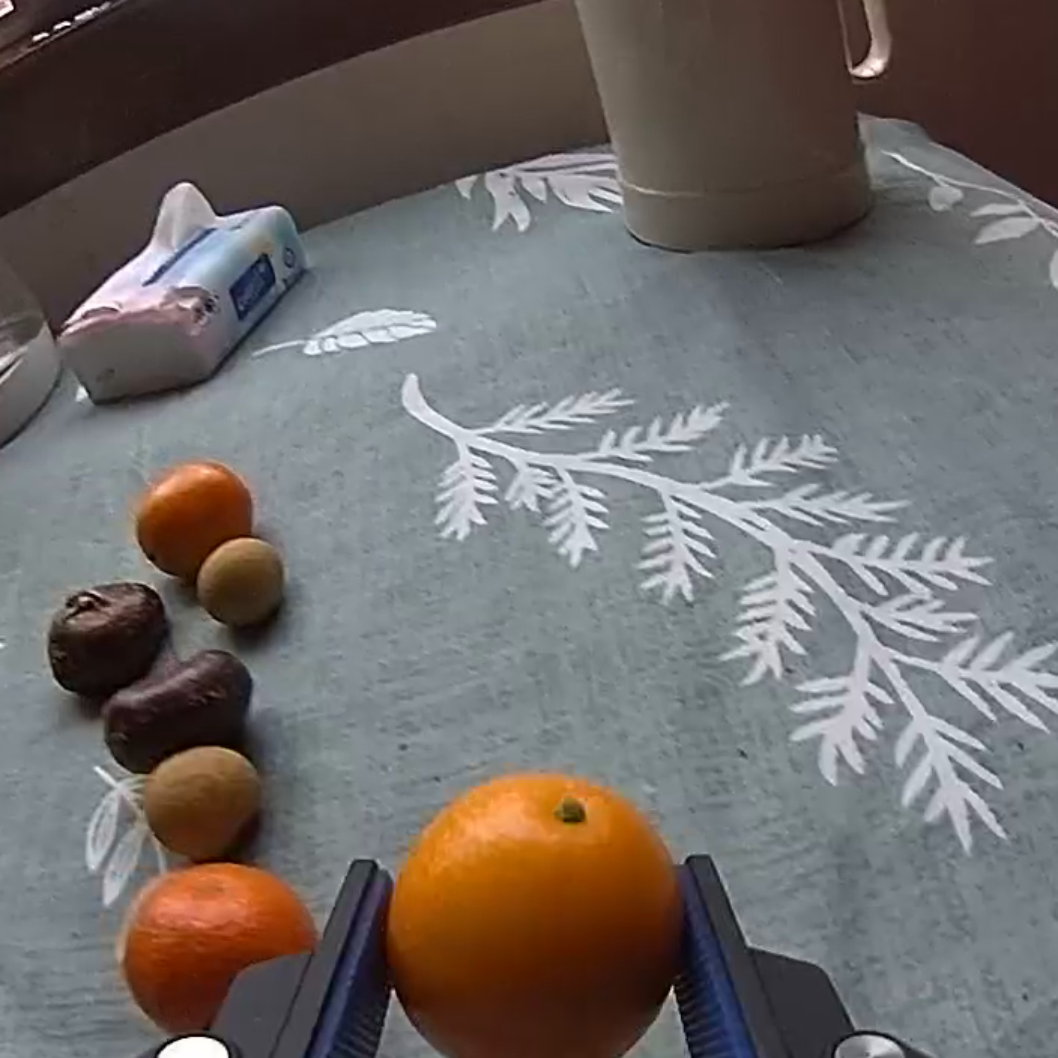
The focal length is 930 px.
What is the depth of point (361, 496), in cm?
31.0
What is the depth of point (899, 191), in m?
0.392
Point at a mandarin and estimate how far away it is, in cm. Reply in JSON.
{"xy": [218, 946], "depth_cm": 15.8}
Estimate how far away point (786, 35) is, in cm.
32.1
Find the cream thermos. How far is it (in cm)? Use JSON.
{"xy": [714, 3], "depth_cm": 31.2}
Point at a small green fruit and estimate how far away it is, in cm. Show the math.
Position in the image: (241, 577)
Opposite edges: (211, 616), (277, 551)
Size in pixels = √((277 − 211)² + (616 − 551)²) = 93 px
True size ≈ 2.8 cm
Depth = focal length × true size ÷ size in pixels = 930 × 2.8 ÷ 93 = 28.0 cm
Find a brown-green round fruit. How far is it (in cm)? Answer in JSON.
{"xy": [203, 803], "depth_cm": 20.4}
